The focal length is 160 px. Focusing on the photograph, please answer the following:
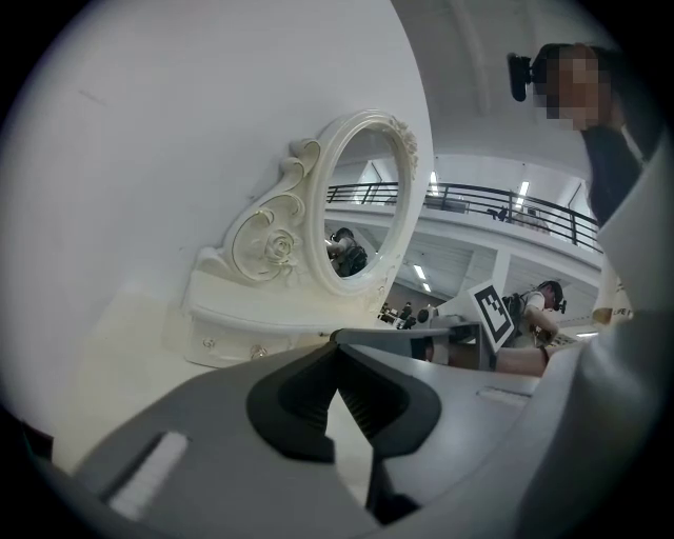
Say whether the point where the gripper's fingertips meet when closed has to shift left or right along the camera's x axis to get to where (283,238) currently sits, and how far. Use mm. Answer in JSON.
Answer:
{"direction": "left", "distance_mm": 108}

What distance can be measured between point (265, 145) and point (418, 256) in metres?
4.764

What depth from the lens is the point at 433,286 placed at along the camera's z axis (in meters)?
5.281

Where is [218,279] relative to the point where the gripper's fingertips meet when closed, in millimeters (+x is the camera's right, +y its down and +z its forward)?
(-213, -35, 131)

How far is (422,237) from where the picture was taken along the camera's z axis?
3149 millimetres

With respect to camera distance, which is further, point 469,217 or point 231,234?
point 469,217

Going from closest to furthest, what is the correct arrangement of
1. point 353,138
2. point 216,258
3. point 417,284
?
point 216,258 < point 353,138 < point 417,284

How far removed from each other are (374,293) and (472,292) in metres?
0.555

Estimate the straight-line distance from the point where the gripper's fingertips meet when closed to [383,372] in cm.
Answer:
4.5

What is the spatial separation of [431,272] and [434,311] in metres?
5.457

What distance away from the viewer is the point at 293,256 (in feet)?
1.116

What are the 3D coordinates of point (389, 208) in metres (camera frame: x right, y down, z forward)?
(1.257, -1.412, 3.487)

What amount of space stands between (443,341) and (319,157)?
14.67 inches

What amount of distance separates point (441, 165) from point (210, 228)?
232.12 inches

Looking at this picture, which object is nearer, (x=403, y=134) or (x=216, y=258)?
(x=216, y=258)

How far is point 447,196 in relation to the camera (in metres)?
2.822

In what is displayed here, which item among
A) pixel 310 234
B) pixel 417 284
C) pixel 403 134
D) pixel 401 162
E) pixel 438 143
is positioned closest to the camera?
pixel 310 234

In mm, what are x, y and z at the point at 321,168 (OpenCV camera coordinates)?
(-29, -214, 305)

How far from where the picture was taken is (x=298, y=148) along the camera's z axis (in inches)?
10.93

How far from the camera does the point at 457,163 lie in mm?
3350

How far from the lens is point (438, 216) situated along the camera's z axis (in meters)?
2.701

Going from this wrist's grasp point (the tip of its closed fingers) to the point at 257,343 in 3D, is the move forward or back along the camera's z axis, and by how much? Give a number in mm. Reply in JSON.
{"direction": "forward", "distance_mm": 90}

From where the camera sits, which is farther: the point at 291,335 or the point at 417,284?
the point at 417,284

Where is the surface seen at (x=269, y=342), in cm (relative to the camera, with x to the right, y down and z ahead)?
(-9.9, 11.0, 21.4)

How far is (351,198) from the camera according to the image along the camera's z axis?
396.2 cm

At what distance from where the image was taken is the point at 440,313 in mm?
165

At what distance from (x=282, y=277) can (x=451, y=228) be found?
3.352 metres
